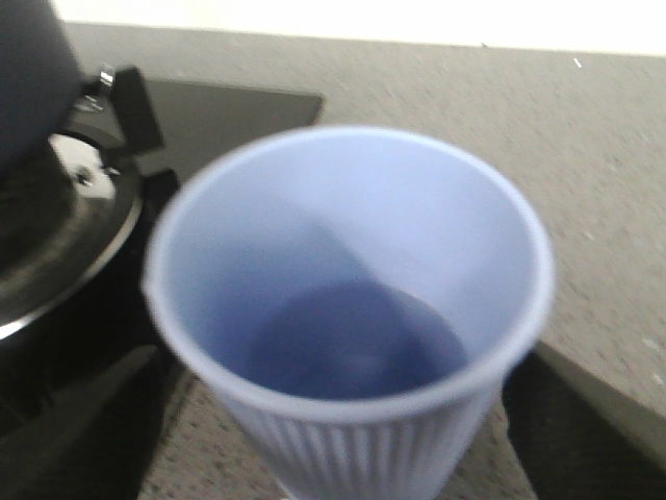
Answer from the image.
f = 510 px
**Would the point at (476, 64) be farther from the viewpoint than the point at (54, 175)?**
Yes

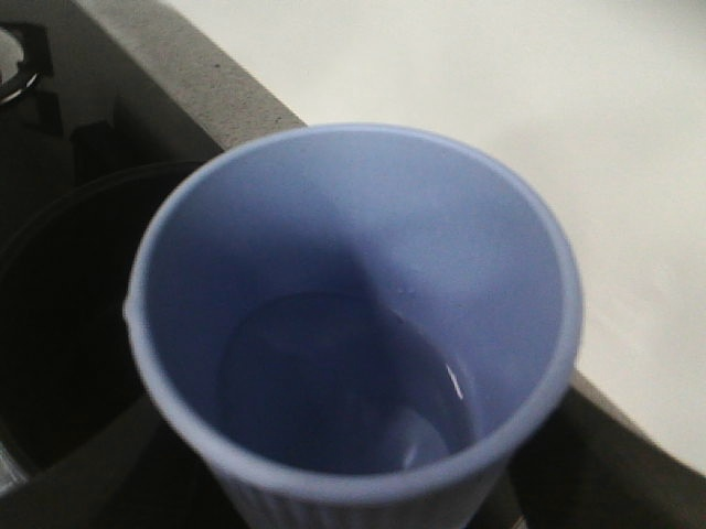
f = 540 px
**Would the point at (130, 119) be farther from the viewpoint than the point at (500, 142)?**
Yes

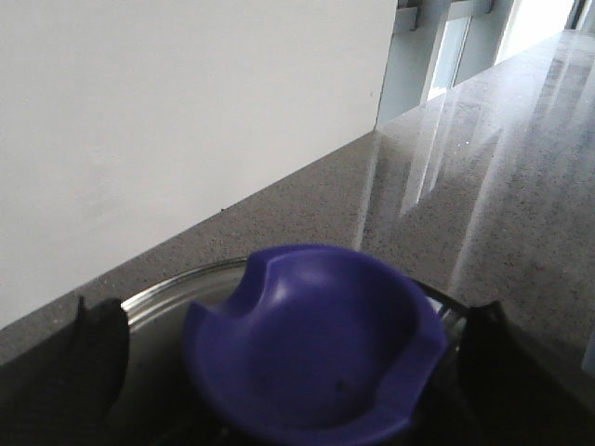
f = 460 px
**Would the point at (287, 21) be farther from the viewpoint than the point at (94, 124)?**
Yes

